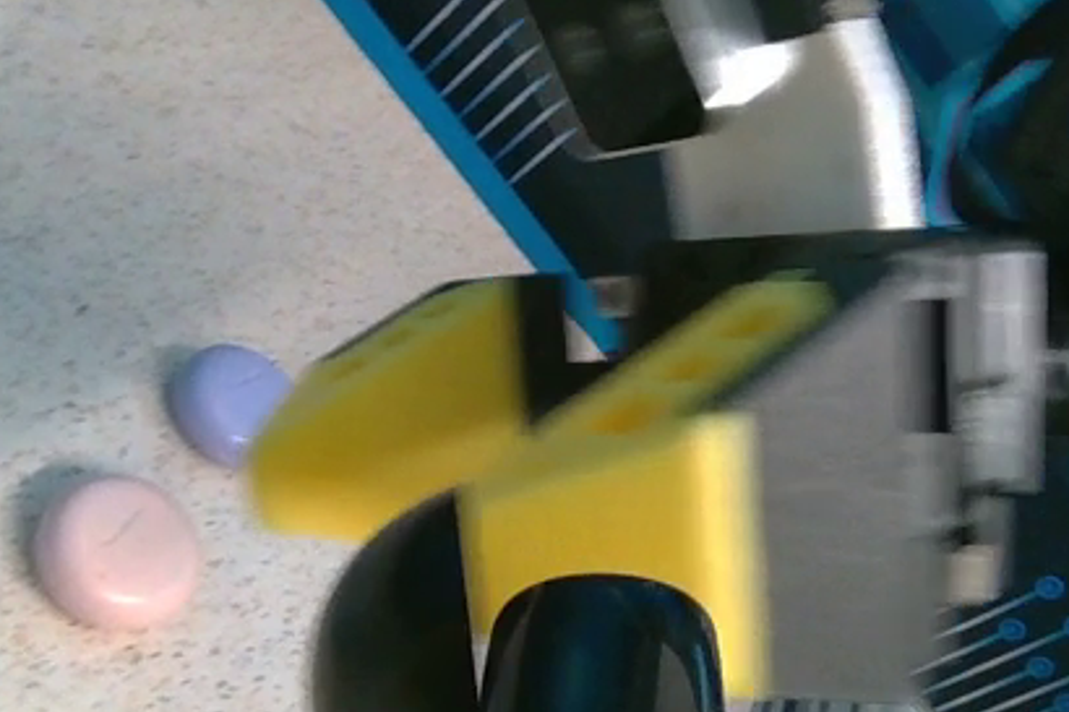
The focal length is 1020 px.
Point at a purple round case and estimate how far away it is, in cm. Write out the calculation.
Position in the image: (228, 400)
Edge pixels: (188, 445), (250, 351)
Apparent size = √((250 − 188)² + (445 − 351)²) = 113 px
True size ≈ 4.3 cm
Depth = focal length × true size ÷ apparent size = 1020 × 4.3 ÷ 113 = 38.8 cm
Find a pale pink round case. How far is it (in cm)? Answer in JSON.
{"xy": [113, 548], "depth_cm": 29.9}
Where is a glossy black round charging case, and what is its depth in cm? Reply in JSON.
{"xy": [598, 700], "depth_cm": 7.4}
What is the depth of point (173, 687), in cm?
31.4
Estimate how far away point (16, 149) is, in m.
0.375
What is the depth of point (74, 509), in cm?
29.7
